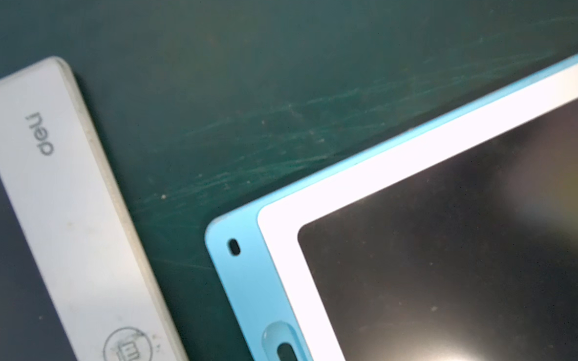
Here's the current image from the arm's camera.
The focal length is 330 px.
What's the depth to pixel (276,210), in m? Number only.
0.093
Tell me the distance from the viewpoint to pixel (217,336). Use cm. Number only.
9.2
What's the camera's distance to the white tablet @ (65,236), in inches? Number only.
3.6
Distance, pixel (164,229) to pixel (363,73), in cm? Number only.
7.4
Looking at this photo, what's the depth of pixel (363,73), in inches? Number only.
4.1
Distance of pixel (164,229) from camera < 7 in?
yep
